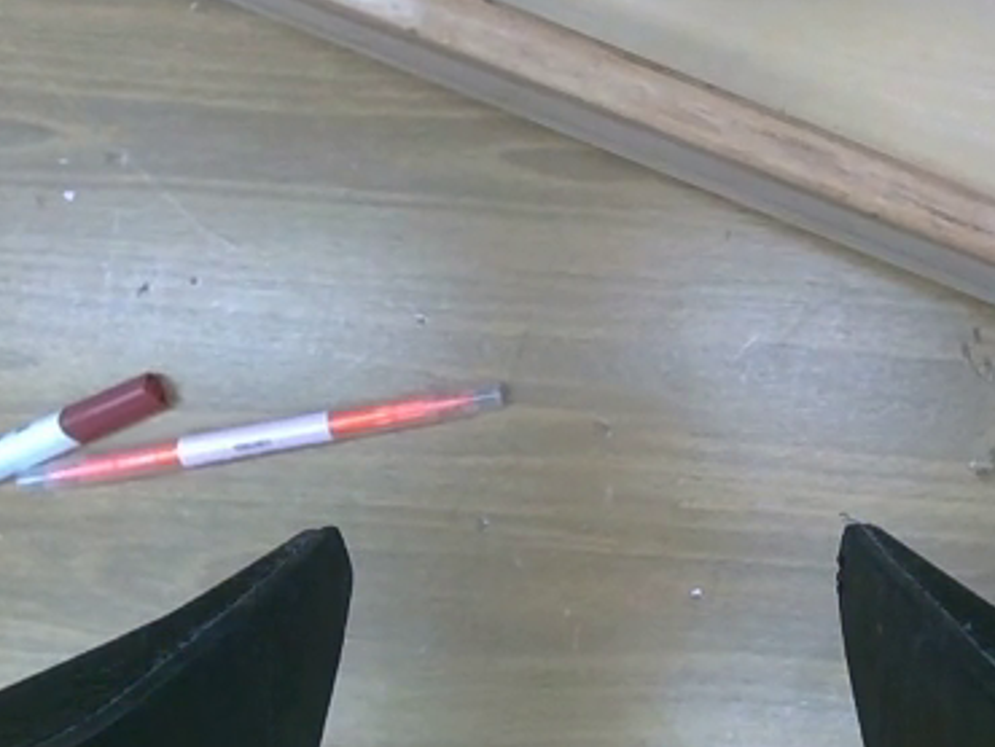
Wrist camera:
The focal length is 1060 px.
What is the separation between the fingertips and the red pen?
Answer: 21.3 cm
